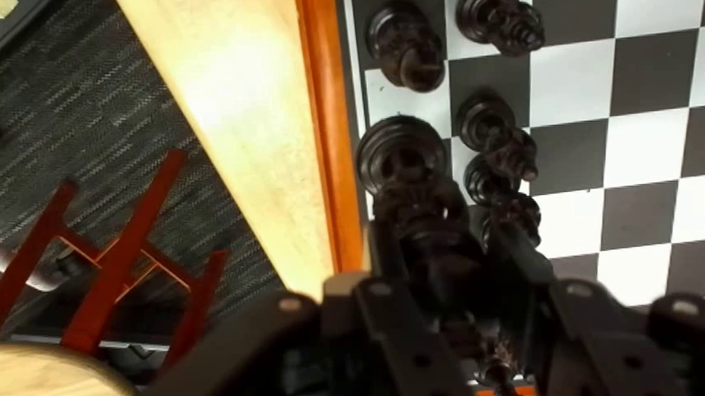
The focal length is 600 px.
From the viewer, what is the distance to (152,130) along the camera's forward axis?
1.330 m

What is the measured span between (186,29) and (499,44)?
6.01 inches

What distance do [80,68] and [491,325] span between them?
4.271 feet

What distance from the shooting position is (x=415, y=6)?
0.277 m

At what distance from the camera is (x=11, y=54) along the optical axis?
4.074 feet

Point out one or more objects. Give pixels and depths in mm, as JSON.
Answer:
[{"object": "chess board", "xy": [641, 146], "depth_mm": 317}]

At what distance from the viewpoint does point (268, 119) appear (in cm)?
31.9

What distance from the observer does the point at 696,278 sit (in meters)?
0.355

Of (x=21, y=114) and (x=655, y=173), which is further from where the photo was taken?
(x=21, y=114)

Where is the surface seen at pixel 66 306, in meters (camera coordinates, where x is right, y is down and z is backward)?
(-0.689, 0.262, -1.441)

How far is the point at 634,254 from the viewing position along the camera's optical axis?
0.346 metres

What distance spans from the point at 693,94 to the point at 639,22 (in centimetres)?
5.0

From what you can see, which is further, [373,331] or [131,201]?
[131,201]

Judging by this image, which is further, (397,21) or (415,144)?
(397,21)

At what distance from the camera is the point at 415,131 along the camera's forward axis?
0.218 meters

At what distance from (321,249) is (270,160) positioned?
2.51 inches

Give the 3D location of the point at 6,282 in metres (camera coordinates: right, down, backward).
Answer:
(-0.589, 0.145, -1.015)

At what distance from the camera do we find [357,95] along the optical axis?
297mm
